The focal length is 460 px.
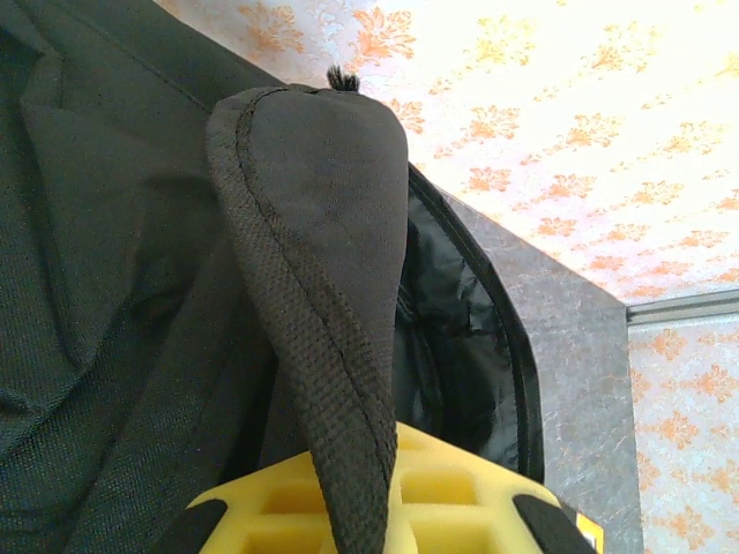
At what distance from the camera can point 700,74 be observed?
14.29 inches

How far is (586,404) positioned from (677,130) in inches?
14.86

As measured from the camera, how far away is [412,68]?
0.393 metres

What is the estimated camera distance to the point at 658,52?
0.350 m

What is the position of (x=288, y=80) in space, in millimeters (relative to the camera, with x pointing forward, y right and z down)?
(417, -70, -183)

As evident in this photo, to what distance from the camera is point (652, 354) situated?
79.4cm

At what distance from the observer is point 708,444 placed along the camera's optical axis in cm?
69.3

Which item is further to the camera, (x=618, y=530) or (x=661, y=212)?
(x=618, y=530)

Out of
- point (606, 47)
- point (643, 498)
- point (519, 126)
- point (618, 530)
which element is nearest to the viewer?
point (606, 47)

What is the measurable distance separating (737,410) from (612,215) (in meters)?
0.394

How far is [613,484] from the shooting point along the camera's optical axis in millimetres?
631

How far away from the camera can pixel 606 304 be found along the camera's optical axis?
735mm

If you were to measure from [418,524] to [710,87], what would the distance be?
0.462m

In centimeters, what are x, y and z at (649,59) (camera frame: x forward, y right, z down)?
(35.6, 22.6, -17.3)

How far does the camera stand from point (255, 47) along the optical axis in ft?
1.280

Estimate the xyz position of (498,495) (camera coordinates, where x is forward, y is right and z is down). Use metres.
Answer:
(0.065, 0.019, 0.031)

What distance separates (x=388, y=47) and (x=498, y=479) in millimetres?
379

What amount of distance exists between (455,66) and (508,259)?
27.6 centimetres

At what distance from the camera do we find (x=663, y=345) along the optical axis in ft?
2.579

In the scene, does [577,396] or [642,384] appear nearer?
[577,396]

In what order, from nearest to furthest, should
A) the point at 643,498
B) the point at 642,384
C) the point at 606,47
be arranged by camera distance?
1. the point at 606,47
2. the point at 643,498
3. the point at 642,384

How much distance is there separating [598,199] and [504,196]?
0.359ft

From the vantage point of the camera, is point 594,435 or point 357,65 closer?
point 357,65
